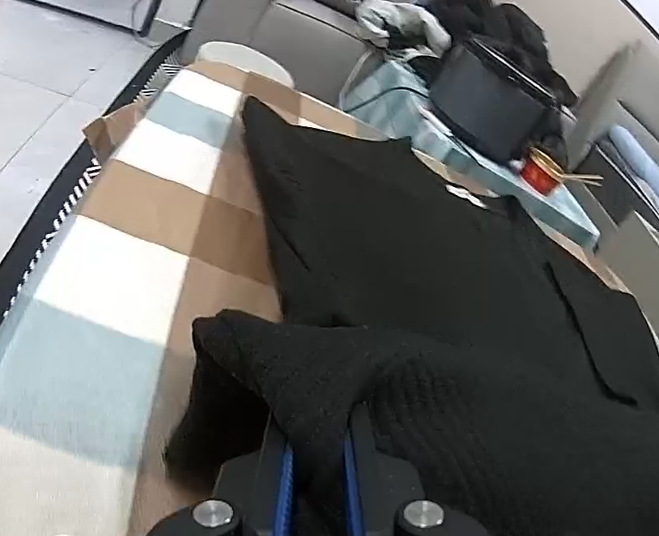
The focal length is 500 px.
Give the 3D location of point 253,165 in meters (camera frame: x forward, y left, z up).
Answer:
(0.381, 0.058, 0.080)

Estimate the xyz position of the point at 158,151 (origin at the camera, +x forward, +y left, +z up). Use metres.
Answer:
(0.346, 0.125, 0.086)

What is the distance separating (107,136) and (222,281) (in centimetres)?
36.3

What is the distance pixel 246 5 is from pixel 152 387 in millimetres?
1733

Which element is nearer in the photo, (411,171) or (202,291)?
(202,291)

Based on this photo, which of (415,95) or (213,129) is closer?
(213,129)

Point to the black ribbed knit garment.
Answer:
(495,427)

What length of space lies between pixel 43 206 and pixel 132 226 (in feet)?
2.57

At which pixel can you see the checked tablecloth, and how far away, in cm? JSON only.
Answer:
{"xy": [138, 235], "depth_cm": 27.5}

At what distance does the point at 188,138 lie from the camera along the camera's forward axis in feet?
1.25

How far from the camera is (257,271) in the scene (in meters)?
0.31

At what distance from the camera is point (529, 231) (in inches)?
23.84

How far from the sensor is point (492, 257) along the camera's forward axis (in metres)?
0.47

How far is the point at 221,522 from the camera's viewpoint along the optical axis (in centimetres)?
7.0

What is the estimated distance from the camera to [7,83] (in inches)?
47.31

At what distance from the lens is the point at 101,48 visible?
163.1 centimetres

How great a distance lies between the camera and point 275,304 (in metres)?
0.29

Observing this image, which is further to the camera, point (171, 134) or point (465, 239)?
point (465, 239)

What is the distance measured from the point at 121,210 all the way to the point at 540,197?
1239 millimetres
